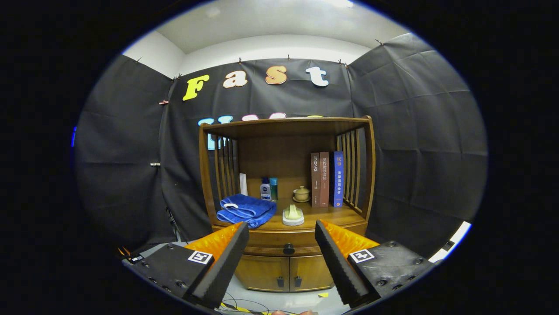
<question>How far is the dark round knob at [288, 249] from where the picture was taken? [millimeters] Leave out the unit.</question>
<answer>394</answer>
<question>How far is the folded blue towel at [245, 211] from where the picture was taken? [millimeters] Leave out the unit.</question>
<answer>471</answer>
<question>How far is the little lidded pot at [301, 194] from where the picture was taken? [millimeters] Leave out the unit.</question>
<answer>654</answer>
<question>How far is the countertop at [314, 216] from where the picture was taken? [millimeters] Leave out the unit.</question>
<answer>496</answer>
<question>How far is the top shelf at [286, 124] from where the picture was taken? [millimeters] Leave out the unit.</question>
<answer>448</answer>
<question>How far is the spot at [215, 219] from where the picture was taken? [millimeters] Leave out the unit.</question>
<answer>439</answer>
